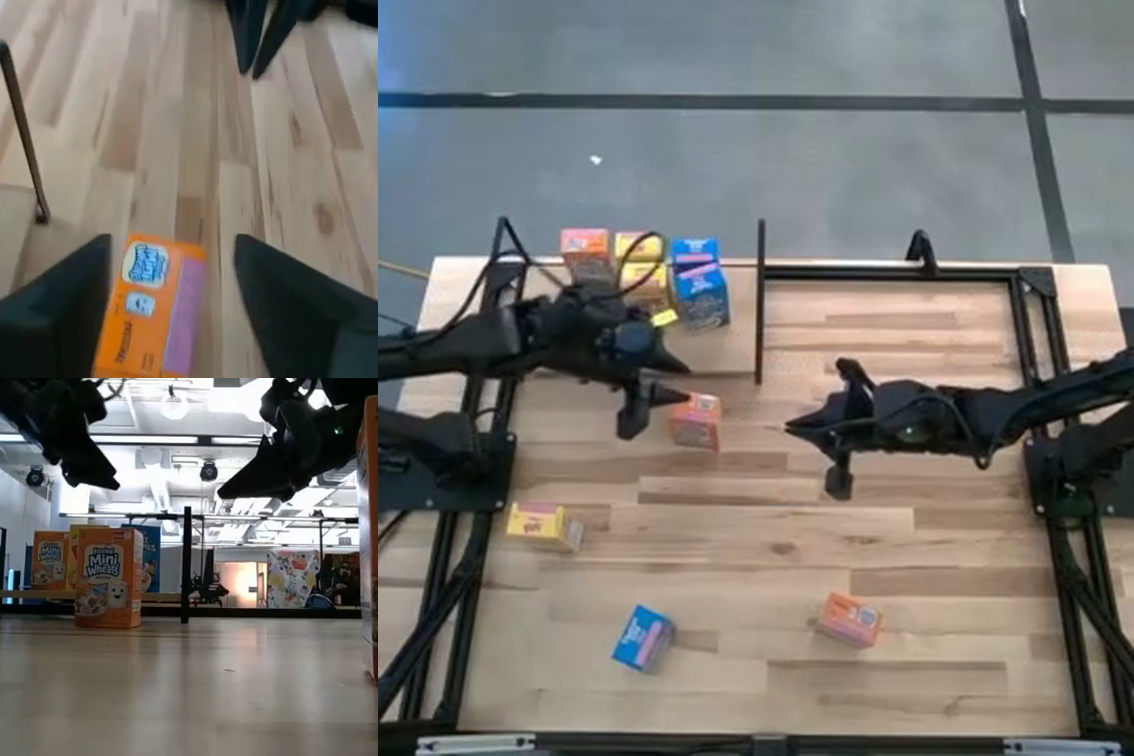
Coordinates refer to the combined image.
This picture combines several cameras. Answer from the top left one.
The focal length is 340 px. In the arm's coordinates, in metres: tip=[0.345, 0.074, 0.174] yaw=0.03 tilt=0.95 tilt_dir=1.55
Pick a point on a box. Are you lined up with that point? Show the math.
Box: at (150, 305)
Where the gripper would land if lowered straight down: (159, 307)
Error right in the picture ≈ -0.004 m
Error up in the picture ≈ 0.000 m
Picture right, in the arm's axes = (cos(yaw), sin(yaw)) = (cos(0.03), sin(0.03)) = (1.000, 0.030)
Picture up, in the arm's axes = (-sin(yaw), cos(yaw)) = (-0.030, 1.000)
Move = error right * picture right + error up * picture up = -0.004 * (1.000, 0.030) + 0.000 * (-0.030, 1.000) = (-0.004, 0.000) m
New position = tip + move = (0.345, 0.074) + (-0.004, 0.000) = (0.341, 0.074) m
Distance to move = sqrt((-0.004)^2 + 0.000^2) = 0.004 m
Lined up (within 0.02 m)? 0.004 < 0.02, so yes
